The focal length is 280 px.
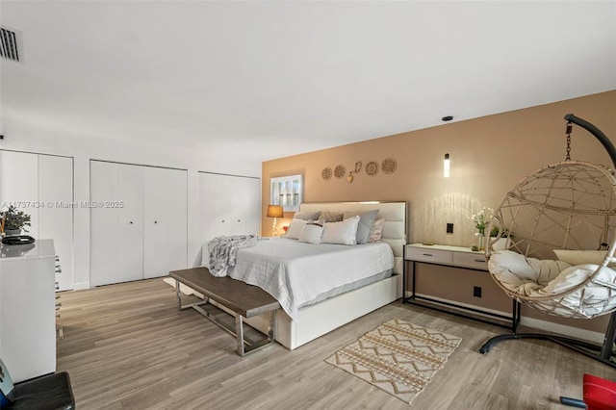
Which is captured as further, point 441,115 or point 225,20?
point 441,115

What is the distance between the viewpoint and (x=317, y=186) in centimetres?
541

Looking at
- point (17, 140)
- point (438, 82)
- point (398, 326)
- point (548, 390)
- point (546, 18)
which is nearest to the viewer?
point (546, 18)

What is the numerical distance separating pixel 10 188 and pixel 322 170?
180 inches

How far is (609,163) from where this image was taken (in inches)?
108

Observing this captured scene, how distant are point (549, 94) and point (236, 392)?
3847mm

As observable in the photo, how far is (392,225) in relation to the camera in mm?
4105

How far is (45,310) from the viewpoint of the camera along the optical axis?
181cm

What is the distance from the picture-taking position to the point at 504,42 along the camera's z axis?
1934 mm

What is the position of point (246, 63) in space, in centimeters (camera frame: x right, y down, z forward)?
(-48, -111, 222)

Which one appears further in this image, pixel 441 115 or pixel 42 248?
pixel 441 115

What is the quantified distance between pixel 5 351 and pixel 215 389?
126 cm

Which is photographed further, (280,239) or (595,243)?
(280,239)

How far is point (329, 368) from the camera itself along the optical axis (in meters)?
2.29

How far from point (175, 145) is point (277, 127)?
2.27m

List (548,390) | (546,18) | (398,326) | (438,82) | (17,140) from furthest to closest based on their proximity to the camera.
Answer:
(17,140)
(398,326)
(438,82)
(548,390)
(546,18)

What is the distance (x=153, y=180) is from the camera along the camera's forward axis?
5.08 m

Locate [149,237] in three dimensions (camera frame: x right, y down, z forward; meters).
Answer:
(-2.80, 0.57, 5.03)

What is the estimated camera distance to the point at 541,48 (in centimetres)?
200

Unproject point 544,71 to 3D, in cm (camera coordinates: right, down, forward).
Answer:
(195, -110, 235)

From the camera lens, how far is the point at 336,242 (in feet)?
12.5

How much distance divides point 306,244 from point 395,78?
2.26 m

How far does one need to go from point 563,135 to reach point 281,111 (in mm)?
2995
